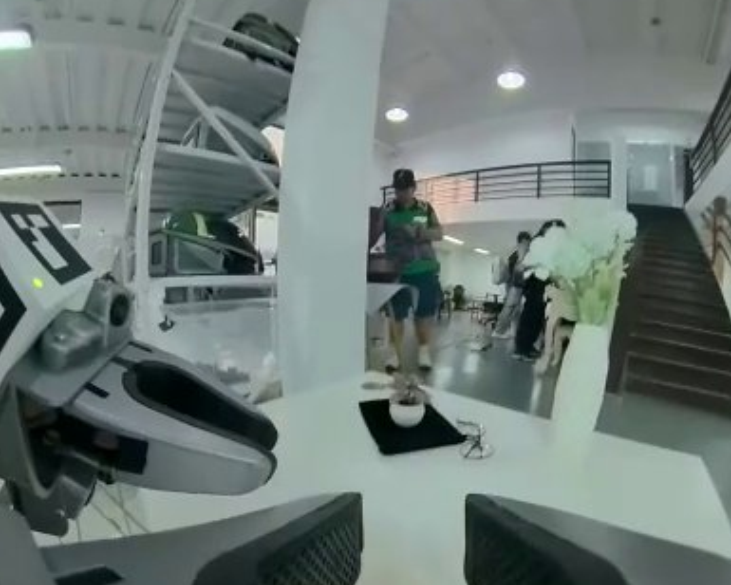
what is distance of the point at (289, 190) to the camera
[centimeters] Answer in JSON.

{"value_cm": 101.4}

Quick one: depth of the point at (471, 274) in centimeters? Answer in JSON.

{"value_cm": 608.5}

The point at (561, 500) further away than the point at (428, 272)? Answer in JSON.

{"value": false}

